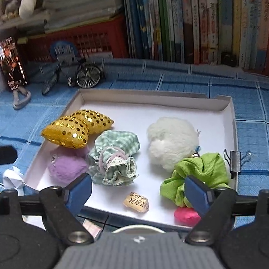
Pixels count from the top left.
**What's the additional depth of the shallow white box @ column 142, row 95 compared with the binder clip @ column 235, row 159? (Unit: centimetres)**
13.4 centimetres.

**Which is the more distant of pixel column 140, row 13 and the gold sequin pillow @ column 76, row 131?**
Pixel column 140, row 13.

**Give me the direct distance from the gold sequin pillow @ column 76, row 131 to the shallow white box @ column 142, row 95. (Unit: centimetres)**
15.2 centimetres.

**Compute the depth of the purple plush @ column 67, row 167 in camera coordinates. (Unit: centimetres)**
28.7 centimetres.

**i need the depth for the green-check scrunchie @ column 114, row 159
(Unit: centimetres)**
26.2 centimetres.

